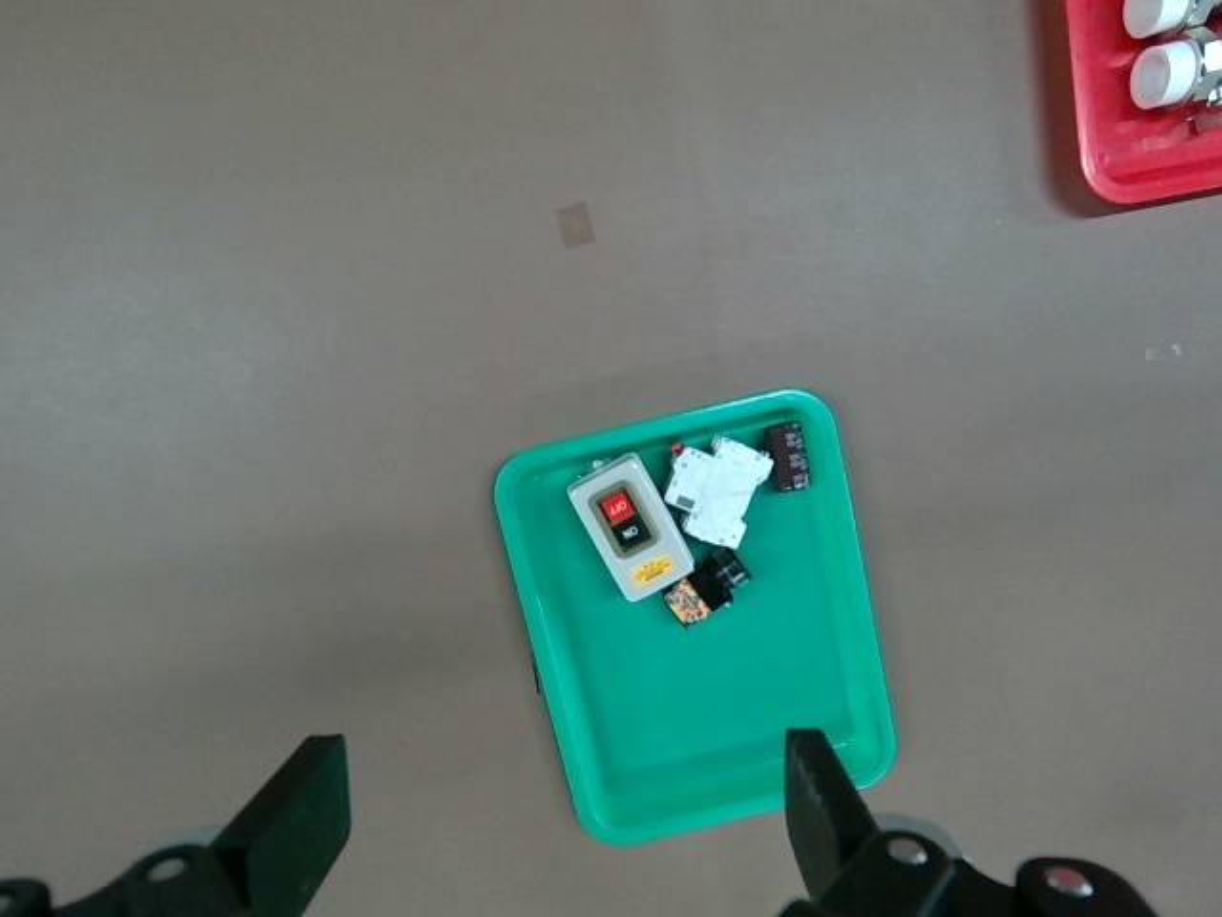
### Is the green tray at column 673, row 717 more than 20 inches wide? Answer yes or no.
No.

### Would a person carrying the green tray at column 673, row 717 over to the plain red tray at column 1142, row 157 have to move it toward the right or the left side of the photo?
Right.

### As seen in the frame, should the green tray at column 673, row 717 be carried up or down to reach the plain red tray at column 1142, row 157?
Up.

